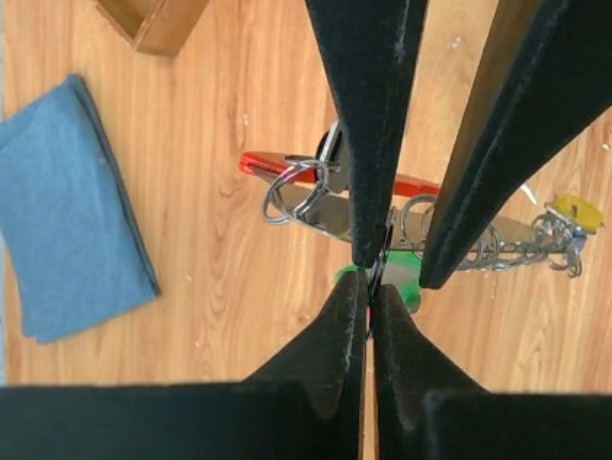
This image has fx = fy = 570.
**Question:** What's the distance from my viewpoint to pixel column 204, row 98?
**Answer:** 52.5 centimetres

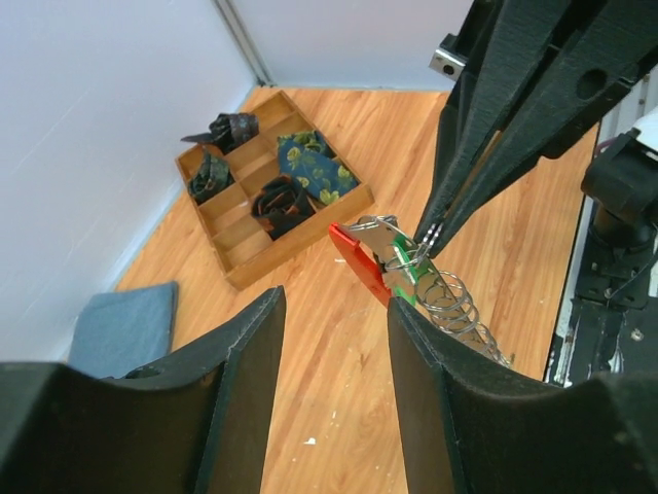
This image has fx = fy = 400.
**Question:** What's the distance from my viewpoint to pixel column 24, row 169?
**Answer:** 60.2 centimetres

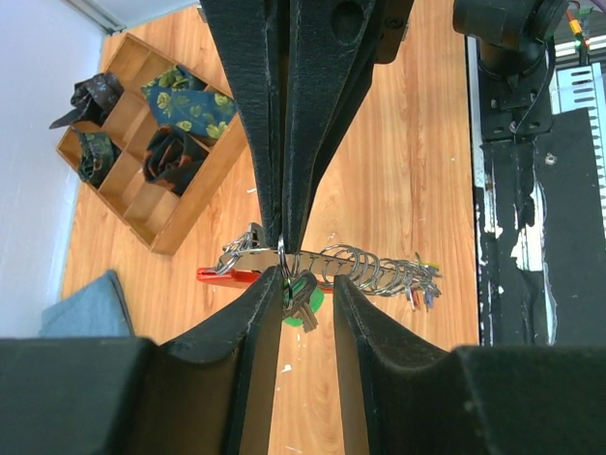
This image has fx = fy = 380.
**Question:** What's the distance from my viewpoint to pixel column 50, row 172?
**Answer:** 71.6 centimetres

